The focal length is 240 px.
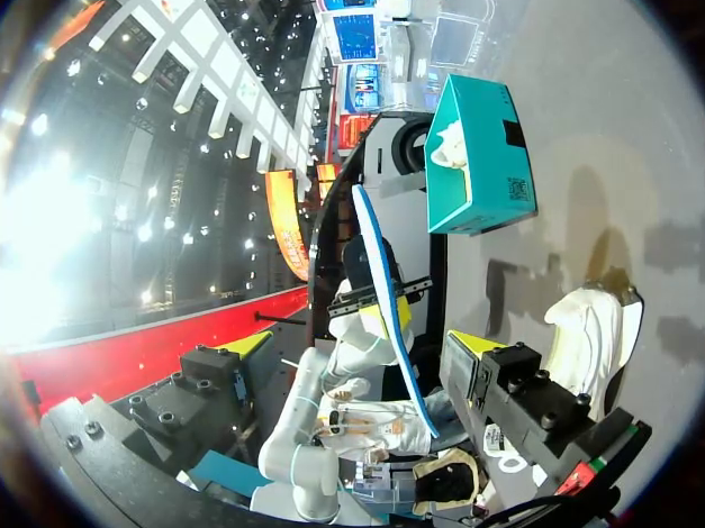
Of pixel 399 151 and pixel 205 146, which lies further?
pixel 205 146

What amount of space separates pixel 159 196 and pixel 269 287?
14.729 ft

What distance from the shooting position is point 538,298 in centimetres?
33.1

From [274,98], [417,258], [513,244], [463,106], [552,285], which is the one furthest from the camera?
[274,98]

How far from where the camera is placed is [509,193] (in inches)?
13.17

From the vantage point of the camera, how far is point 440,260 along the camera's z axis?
8.467 feet

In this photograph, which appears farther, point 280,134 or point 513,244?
point 280,134

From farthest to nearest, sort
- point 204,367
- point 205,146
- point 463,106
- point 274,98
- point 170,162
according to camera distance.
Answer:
point 274,98, point 205,146, point 170,162, point 463,106, point 204,367

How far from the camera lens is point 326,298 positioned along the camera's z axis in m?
2.826

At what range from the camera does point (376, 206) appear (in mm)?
2623

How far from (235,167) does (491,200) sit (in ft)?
23.455

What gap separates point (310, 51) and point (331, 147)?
4342 mm

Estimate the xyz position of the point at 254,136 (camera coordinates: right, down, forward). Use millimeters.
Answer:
(-3102, -3948, 6252)

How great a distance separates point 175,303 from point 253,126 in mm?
5449

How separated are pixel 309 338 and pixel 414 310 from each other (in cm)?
130.4

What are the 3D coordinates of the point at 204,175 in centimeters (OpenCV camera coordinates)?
(-387.0, -222.3, 500.6)

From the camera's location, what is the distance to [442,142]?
62.4 centimetres

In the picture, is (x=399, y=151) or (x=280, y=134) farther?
(x=280, y=134)

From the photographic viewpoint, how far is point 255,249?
6.884 metres

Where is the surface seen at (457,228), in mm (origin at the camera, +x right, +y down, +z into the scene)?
(274, -91, 579)

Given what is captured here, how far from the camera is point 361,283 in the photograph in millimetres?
315

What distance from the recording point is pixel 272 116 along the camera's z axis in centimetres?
660.4

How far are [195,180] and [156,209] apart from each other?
4.266 ft
